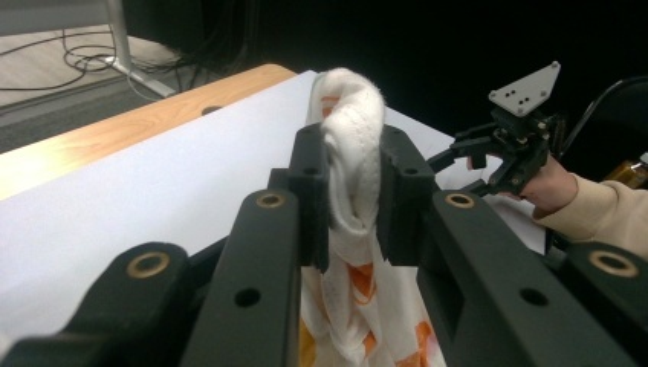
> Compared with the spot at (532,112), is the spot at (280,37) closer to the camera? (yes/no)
no
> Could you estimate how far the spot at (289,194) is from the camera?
About 79 millimetres.
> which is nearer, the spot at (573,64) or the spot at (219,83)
The closer one is the spot at (219,83).
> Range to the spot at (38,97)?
About 1467 millimetres.
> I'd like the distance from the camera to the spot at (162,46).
2093 millimetres or so.
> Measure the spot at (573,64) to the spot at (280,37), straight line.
Estimated: 1068 millimetres.
